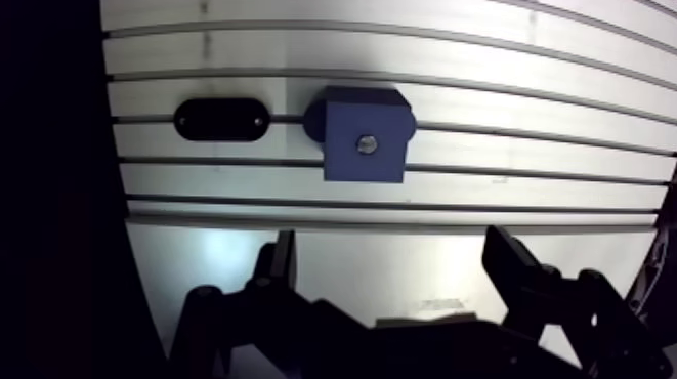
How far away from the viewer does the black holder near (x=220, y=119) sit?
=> 38.8 centimetres.
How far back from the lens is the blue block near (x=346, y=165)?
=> 35.6 centimetres.
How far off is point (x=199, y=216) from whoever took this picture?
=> 45.6 centimetres.
